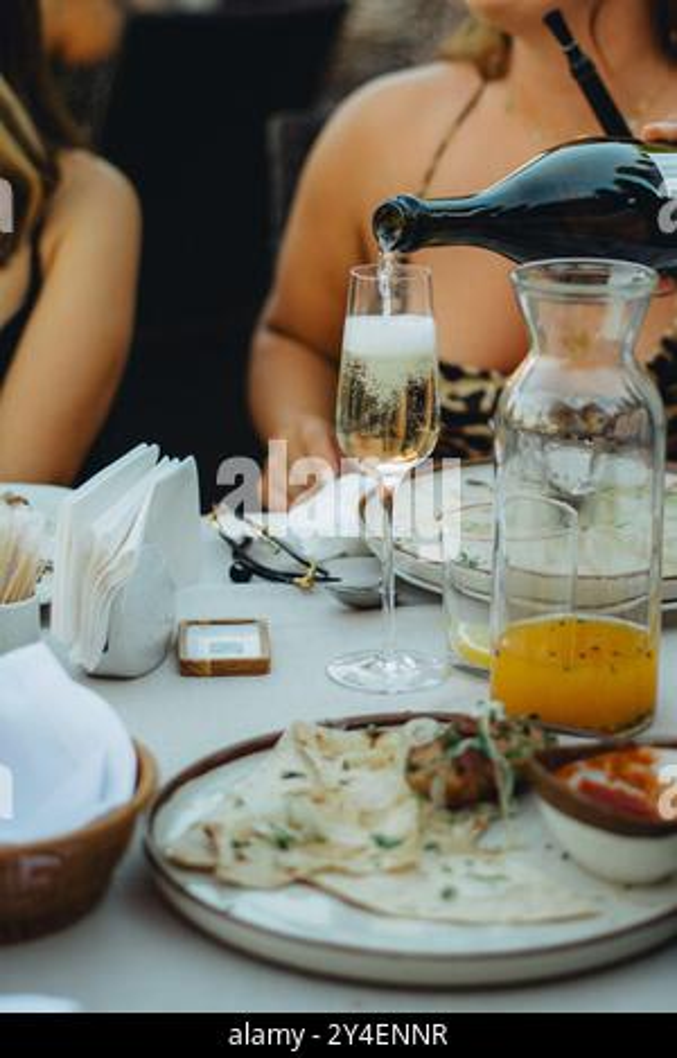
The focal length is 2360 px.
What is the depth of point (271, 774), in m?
1.072
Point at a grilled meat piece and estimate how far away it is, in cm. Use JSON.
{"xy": [472, 759], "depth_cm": 105.1}
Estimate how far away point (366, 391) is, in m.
1.258
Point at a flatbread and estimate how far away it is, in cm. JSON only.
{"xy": [364, 833], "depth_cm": 103.3}
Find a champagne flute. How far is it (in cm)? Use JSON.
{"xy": [391, 434], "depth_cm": 126.3}
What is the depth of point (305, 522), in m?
1.454
